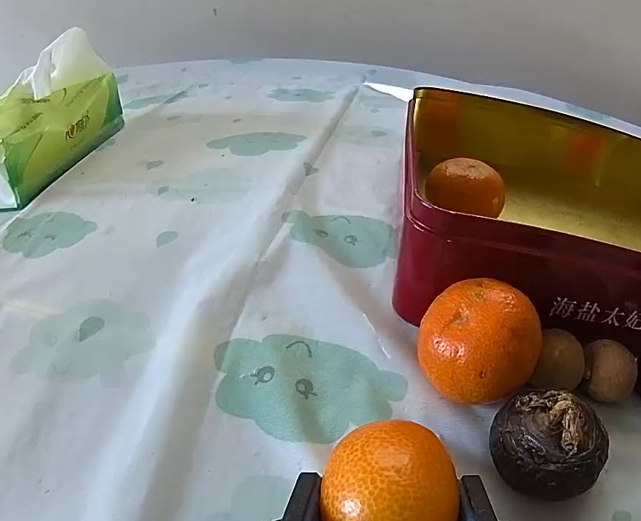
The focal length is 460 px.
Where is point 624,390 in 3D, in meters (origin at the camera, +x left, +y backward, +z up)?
(-0.107, -0.131, -0.042)

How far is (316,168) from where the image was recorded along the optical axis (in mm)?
283

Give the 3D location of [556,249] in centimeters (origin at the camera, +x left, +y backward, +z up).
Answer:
(-8.0, -14.3, 0.7)

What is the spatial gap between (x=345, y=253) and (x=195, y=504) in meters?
0.129

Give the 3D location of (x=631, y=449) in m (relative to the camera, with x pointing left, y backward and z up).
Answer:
(-0.110, -0.124, -0.062)

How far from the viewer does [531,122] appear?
11.06 inches

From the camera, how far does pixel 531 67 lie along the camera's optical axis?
57.3cm

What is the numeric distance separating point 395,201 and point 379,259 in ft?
0.191

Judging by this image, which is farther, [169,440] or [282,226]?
[282,226]

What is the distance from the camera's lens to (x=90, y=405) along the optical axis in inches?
5.61

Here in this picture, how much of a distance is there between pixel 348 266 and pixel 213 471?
109 millimetres

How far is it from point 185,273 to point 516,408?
0.481ft

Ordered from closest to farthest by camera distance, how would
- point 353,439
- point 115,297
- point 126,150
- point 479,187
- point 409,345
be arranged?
point 353,439, point 409,345, point 115,297, point 479,187, point 126,150

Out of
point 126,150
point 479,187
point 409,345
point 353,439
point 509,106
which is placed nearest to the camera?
point 353,439

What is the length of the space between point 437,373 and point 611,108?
64.1 cm

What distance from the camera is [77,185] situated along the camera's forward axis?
28.3 centimetres

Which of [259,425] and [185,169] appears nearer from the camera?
[259,425]

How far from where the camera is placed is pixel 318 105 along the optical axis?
15.36 inches

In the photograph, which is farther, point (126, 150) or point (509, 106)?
point (126, 150)

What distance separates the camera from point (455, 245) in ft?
0.494

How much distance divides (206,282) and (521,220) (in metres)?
0.174

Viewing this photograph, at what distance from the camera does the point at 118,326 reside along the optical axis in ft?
0.570

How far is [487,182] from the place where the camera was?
217mm
